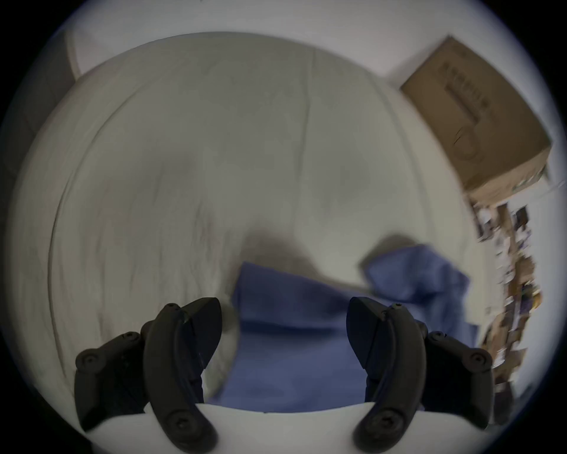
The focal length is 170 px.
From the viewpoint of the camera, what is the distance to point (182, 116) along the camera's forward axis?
13.3cm

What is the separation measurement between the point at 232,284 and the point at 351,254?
0.097m

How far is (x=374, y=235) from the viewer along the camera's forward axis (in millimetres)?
146

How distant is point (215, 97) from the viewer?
0.493 ft

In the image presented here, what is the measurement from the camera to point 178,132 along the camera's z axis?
0.416ft

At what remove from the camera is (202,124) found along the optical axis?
0.444 ft

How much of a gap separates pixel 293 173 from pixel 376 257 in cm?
10.7

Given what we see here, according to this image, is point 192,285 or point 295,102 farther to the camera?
point 295,102

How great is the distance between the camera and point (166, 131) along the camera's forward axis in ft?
0.406

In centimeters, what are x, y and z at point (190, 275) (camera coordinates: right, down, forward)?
(-6.3, 3.2, 10.0)

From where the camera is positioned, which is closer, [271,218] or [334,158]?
[271,218]

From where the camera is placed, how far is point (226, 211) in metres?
0.119

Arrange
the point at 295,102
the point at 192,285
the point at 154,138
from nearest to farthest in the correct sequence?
the point at 192,285
the point at 154,138
the point at 295,102

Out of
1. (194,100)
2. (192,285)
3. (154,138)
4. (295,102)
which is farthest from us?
(295,102)

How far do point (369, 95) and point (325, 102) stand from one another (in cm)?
18.1

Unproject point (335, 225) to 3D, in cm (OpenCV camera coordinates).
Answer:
(4.4, -0.2, 13.8)

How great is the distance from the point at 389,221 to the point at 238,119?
0.628ft

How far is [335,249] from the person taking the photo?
0.132 meters

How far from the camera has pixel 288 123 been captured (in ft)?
0.531

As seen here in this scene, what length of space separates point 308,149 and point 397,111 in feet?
1.150

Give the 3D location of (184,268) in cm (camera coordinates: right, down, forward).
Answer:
(-6.8, 2.8, 10.0)

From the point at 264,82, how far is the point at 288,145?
0.135m
